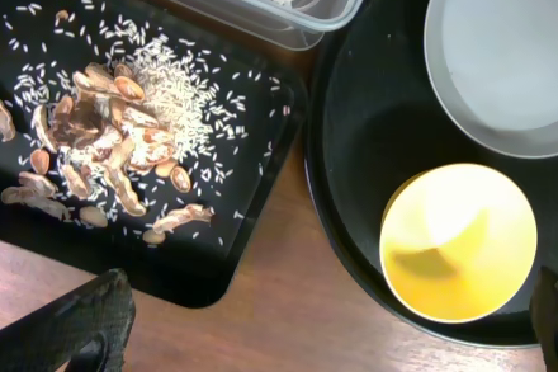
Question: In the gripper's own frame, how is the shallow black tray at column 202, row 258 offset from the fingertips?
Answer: Left by 10.6 cm, down by 15.2 cm, forward by 18.2 cm

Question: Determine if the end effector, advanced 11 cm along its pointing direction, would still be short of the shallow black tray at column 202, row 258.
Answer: Yes

